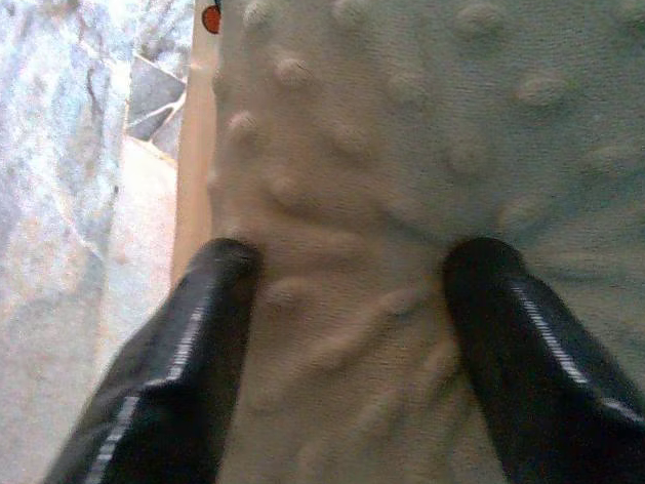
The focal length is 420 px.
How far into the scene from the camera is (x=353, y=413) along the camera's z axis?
0.097m

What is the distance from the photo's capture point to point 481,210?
0.092 meters

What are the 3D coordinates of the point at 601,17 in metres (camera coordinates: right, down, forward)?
(0.052, -0.042, 0.077)

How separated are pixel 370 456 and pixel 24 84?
2.349 feet

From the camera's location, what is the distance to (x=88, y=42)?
60.2 centimetres

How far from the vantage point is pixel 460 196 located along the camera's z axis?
0.091 meters

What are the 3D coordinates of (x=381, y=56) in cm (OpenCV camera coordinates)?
(1.2, -3.8, 8.6)

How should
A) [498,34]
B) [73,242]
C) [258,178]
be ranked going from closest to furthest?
[498,34], [258,178], [73,242]

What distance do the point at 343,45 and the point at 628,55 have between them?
54mm

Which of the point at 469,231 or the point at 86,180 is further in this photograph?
the point at 86,180

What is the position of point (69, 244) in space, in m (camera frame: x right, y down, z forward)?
(-0.315, 0.003, 0.522)

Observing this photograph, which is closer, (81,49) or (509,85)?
(509,85)

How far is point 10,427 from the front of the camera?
47.8 cm

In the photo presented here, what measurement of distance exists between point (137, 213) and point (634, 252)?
524mm

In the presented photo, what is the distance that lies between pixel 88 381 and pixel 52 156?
30.0 cm

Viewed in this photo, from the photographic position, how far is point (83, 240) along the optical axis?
52.1 cm

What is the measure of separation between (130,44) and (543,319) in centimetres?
67.5

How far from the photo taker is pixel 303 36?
3.57 inches

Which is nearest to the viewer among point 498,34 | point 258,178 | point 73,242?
point 498,34

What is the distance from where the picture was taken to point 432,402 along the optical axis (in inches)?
3.64

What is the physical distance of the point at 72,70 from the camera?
1.941 feet

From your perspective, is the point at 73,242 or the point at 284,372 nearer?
the point at 284,372

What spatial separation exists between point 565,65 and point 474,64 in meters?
0.017
